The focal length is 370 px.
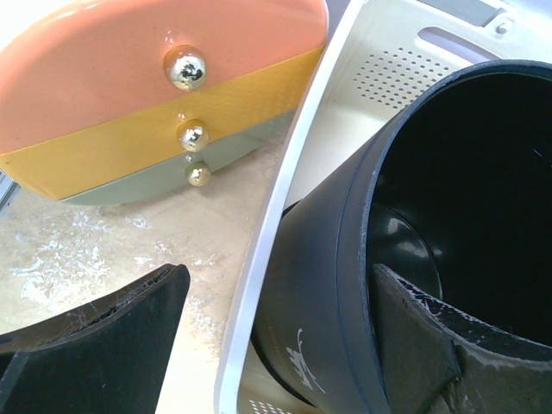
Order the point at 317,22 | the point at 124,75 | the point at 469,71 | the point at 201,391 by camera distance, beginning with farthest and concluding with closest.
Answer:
the point at 201,391
the point at 317,22
the point at 124,75
the point at 469,71

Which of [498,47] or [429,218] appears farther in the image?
[429,218]

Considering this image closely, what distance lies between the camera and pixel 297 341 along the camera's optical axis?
8.60 inches

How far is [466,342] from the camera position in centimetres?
7.0

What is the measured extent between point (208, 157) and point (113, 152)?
10.1cm

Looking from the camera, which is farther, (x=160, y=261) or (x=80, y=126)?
(x=160, y=261)

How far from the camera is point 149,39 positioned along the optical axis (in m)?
0.182

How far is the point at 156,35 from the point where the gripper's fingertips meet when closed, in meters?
0.127

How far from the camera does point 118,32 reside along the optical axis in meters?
0.170

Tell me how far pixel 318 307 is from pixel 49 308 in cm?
28.9

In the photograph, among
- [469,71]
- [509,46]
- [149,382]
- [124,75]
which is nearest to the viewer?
[149,382]

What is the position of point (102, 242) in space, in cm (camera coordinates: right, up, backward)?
(-17.0, -3.5, -37.1)

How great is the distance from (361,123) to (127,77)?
0.328 metres

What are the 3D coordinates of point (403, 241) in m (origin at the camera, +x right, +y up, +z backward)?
(0.135, -0.037, -0.385)

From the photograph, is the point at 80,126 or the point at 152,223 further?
the point at 152,223

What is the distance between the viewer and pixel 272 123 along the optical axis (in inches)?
13.34

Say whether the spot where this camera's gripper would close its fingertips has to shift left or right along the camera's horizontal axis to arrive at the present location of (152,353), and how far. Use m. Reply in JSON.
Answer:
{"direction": "left", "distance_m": 0.038}

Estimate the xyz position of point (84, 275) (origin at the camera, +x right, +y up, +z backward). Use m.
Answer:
(-0.182, -0.065, -0.360)

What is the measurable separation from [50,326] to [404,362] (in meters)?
0.088

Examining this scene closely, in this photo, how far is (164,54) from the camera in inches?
7.69

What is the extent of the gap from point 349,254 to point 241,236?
0.267 metres

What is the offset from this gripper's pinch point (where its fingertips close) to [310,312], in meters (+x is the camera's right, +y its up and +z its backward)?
(0.017, -0.028, -0.040)

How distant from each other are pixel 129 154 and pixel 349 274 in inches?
7.57

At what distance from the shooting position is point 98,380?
0.272ft

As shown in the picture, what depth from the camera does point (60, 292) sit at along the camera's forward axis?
35.3cm

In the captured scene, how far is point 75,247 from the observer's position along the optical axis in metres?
0.365

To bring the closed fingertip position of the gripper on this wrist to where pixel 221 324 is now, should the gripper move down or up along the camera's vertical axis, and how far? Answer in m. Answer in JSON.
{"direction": "down", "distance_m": 0.093}
